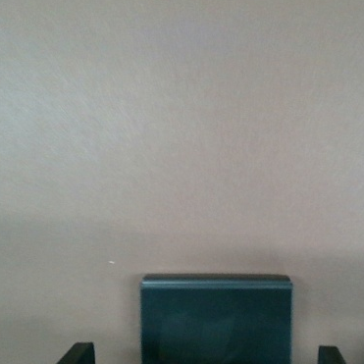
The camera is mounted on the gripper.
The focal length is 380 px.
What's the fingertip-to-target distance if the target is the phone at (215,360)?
The distance separating the phone at (215,360) from the fingertips is 24 mm.

